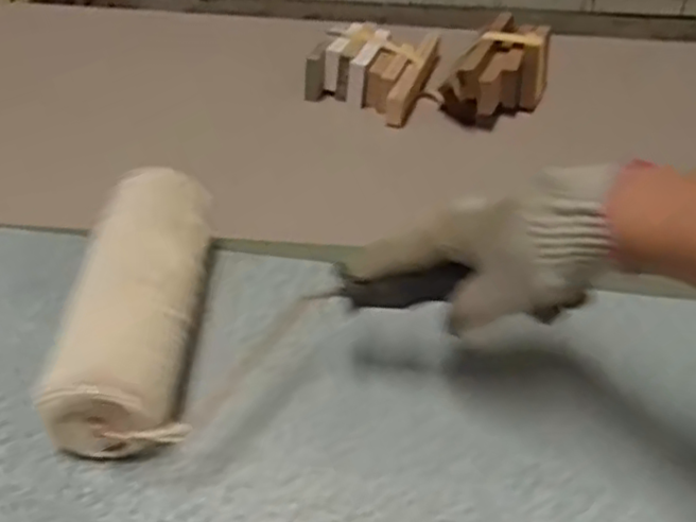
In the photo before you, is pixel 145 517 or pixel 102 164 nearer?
pixel 145 517

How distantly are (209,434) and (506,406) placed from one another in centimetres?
19.4

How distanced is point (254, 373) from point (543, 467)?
0.195 meters

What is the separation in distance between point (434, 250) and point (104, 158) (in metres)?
0.751

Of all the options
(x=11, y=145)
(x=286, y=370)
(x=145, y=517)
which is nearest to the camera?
(x=145, y=517)

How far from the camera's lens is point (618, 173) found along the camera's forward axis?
14.62 inches

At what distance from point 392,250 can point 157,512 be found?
201mm

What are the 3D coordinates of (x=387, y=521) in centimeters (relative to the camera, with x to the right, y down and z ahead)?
(2.2, 14.7, 41.3)

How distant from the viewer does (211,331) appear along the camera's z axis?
527 mm

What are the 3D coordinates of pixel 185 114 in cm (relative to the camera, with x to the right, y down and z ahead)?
(-23.6, -21.3, 106.1)

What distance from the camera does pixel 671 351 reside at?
1.764 feet

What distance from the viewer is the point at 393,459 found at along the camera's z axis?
449 millimetres

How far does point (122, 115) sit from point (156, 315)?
0.674 m

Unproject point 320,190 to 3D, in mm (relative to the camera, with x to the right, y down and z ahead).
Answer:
(-39, -103, 1066)

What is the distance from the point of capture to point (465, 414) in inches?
18.96

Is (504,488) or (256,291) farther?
(256,291)

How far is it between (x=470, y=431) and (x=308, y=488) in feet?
0.372

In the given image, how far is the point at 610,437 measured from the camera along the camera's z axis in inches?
18.48

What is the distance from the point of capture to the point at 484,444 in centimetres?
46.1

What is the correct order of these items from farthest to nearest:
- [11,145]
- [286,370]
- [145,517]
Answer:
[11,145] > [286,370] > [145,517]

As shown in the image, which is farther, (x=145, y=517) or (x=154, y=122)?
(x=154, y=122)

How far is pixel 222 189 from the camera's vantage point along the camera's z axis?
43.15 inches

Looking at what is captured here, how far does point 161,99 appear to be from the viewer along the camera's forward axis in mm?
1053
